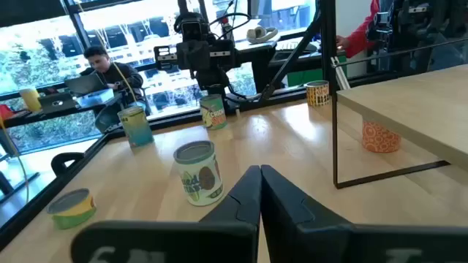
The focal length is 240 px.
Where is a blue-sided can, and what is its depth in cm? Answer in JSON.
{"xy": [132, 116], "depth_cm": 62.5}
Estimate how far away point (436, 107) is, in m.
0.201
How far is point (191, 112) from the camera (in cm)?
80.6
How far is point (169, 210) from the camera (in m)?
0.378
